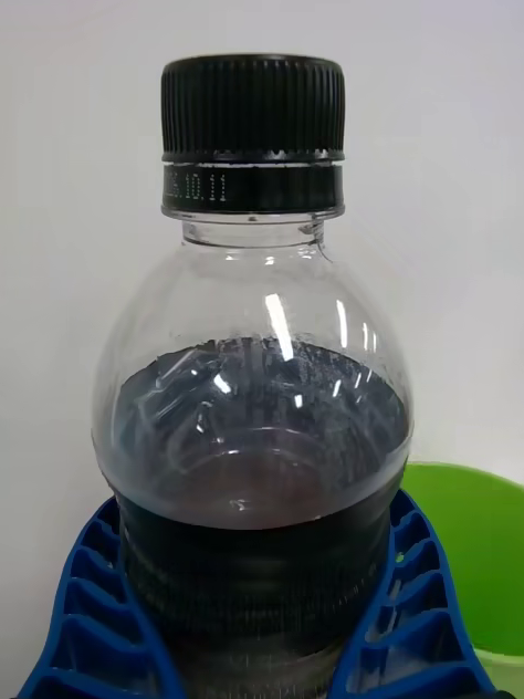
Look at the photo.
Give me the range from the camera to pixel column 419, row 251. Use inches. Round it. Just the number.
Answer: 15
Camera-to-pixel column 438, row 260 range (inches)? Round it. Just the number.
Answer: 16
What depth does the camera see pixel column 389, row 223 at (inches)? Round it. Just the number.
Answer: 14
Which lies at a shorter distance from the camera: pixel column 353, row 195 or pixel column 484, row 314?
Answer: pixel column 353, row 195
